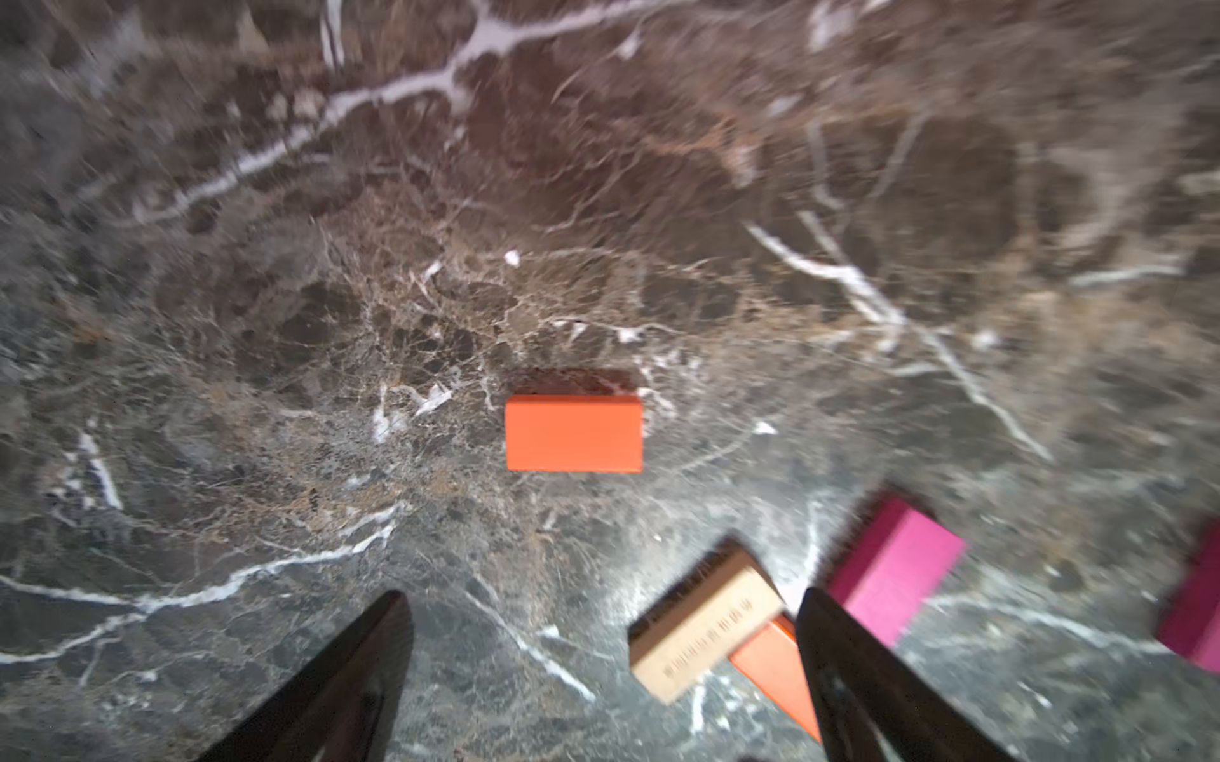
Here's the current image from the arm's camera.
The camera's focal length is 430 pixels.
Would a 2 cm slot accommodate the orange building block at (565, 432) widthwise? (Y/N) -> N
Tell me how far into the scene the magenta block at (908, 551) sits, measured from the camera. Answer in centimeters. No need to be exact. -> 19 cm
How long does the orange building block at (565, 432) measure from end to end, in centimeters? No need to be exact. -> 6 cm
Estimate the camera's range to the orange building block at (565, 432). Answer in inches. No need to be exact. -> 7 in
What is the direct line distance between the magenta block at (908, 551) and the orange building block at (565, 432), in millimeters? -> 158 mm
